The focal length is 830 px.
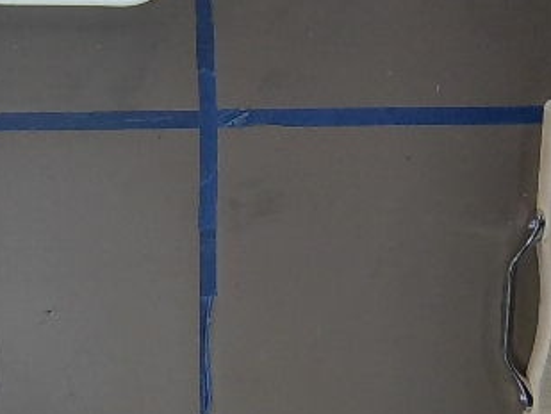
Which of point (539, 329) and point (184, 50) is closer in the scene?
point (184, 50)

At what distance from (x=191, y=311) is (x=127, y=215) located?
67 mm

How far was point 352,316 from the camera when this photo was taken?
48.8cm

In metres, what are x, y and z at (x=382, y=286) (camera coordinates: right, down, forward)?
(0.062, 0.047, 0.487)

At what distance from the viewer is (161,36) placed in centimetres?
46.0

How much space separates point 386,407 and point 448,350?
0.165 feet

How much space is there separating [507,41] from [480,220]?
0.328ft

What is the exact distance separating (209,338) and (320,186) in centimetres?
10.9

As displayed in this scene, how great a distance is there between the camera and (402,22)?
470 mm

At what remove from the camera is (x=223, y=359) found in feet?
1.590

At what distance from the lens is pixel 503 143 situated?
48.3cm

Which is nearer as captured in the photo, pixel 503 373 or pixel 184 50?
pixel 184 50

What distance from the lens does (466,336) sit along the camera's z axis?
49.5 centimetres

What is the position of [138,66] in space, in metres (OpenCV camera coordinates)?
(-0.076, -0.077, 0.461)

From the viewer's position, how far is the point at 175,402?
486 millimetres

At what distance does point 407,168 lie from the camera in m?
0.480

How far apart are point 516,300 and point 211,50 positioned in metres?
0.229

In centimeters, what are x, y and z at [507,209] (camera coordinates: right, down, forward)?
(13.3, 0.2, 48.8)

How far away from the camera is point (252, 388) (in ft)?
1.602

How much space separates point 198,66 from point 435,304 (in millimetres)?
194
